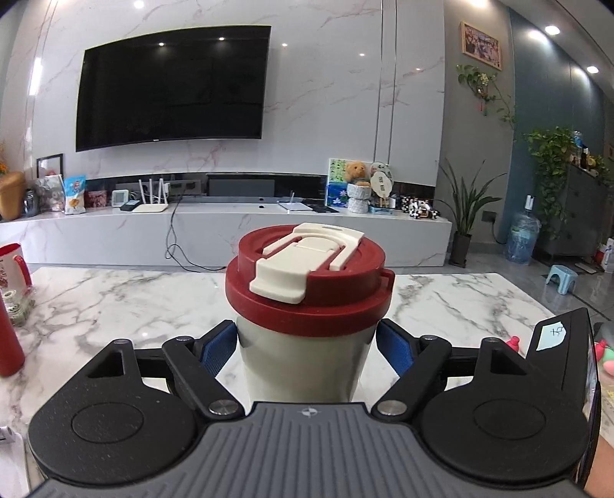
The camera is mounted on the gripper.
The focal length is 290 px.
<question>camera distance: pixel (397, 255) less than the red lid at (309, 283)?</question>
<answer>no</answer>
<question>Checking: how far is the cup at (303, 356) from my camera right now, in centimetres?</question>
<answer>around 11.0 centimetres</answer>
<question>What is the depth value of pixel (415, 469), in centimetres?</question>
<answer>around 4.0 centimetres</answer>
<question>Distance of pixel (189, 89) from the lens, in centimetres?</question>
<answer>around 121.1 centimetres</answer>
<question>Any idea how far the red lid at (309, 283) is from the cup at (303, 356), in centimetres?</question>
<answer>around 3.2 centimetres</answer>
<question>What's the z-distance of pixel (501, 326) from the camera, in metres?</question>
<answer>around 0.378 metres</answer>
